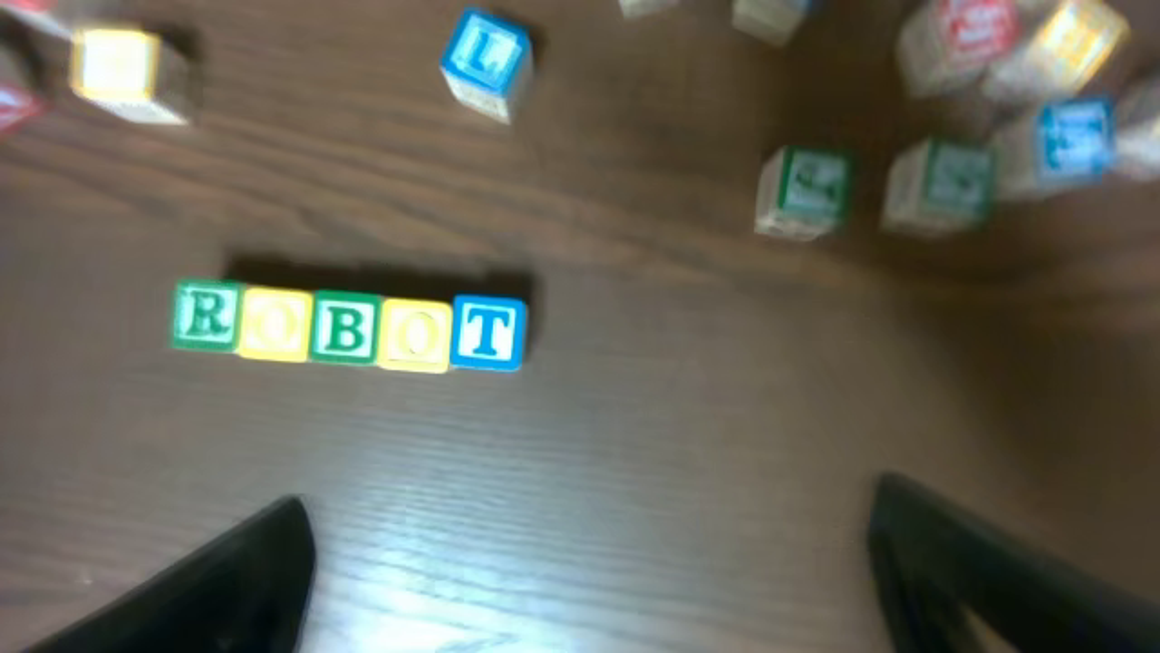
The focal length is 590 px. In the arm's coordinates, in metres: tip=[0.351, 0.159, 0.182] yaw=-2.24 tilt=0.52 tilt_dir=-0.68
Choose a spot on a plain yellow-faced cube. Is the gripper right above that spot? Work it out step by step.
Plain yellow-faced cube: at (417, 320)
Going straight down, the gripper lands at: (573, 434)
Offset right in the picture ≈ -0.066 m
Offset up in the picture ≈ 0.050 m
Picture right, in the arm's axes = (cos(yaw), sin(yaw)) = (cos(-2.24), sin(-2.24)) = (-0.620, -0.784)
Picture up, in the arm's axes = (-sin(yaw), cos(yaw)) = (0.784, -0.620)
Move = offset right × picture right + offset up × picture up = -0.066 × (-0.620, -0.784) + 0.050 × (0.784, -0.620) = (0.080, 0.021) m
Goal = tip + move = (0.351, 0.159) + (0.080, 0.021) = (0.431, 0.180) m
Distance to move = √(0.080² + 0.021²) = 0.083 m
Lined up (within 0.02 m)? 0.083 ≥ 0.02, so no
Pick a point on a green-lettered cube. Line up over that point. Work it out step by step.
Green-lettered cube: at (207, 300)
Going straight down, the gripper lands at: (573, 434)
Offset right in the picture ≈ -0.157 m
Offset up in the picture ≈ 0.058 m
Picture right, in the arm's axes = (cos(yaw), sin(yaw)) = (cos(-2.24), sin(-2.24)) = (-0.620, -0.784)
Picture up, in the arm's axes = (-sin(yaw), cos(yaw)) = (0.784, -0.620)
Move = offset right × picture right + offset up × picture up = -0.157 × (-0.620, -0.784) + 0.058 × (0.784, -0.620) = (0.143, 0.087) m
Goal = tip + move = (0.351, 0.159) + (0.143, 0.087) = (0.494, 0.246) m
Distance to move = √(0.143² + 0.087²) = 0.167 m
Lined up before moving (within 0.02 m)? 0.167 ≥ 0.02, so no
